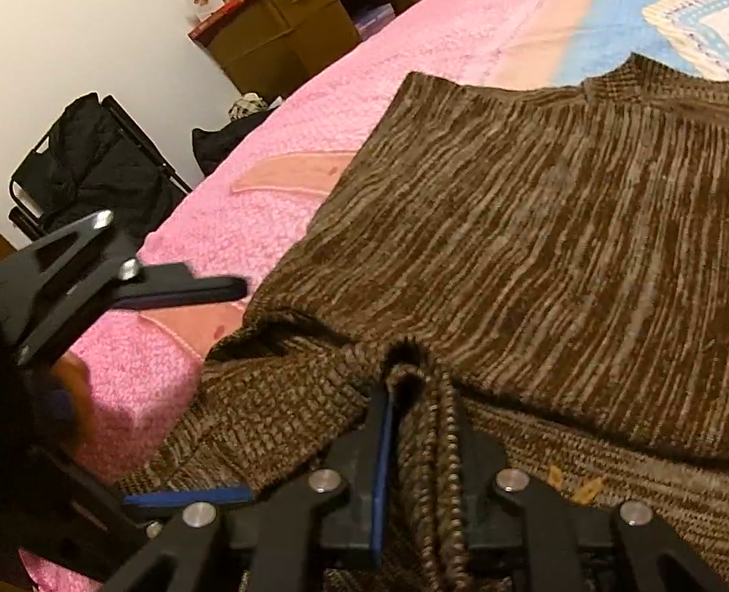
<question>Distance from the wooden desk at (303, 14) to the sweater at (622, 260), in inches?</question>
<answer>Around 61.5 inches</answer>
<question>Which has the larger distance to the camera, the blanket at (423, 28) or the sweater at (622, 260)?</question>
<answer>The blanket</answer>
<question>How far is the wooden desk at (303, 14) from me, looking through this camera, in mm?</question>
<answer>Around 1240 millimeters</answer>
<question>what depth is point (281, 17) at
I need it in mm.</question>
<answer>Around 1191 millimeters</answer>
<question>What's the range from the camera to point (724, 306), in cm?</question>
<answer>Around 8.5 centimeters</answer>
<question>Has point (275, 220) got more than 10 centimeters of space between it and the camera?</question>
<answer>Yes</answer>
